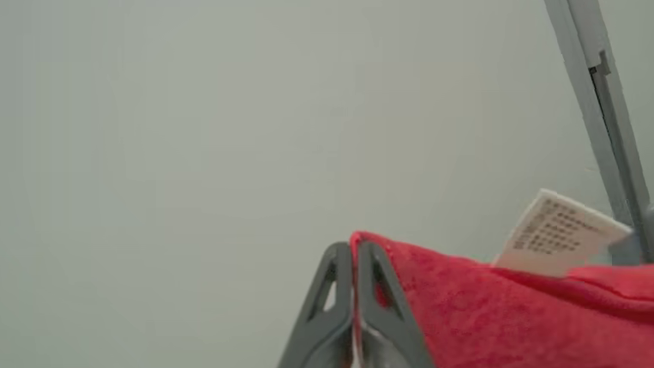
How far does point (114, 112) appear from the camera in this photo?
0.516 metres

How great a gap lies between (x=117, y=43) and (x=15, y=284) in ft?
1.099

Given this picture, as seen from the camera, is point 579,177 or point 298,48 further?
point 579,177

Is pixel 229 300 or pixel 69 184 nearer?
pixel 69 184

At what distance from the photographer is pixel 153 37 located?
0.494m

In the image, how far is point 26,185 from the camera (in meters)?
0.530

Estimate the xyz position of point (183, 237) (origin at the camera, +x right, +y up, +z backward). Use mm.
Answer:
(-183, -70, -562)

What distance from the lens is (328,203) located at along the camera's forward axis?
564mm

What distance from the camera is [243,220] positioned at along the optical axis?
562 millimetres

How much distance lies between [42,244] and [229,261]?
22.7 cm

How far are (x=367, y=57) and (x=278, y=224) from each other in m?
0.240

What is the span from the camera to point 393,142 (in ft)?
1.798

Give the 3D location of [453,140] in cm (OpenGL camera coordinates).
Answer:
(16.7, 5.7, -55.1)

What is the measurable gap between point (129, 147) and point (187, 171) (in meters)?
0.071

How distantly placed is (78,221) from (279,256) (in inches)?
9.81

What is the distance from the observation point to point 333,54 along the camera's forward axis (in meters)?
0.516

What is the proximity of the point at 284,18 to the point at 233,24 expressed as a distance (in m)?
0.057

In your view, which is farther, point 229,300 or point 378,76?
point 229,300

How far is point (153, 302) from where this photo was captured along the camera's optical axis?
0.582 metres

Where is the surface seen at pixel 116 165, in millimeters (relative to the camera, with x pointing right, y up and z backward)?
(-252, 21, -532)

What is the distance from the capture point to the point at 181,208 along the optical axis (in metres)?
0.552
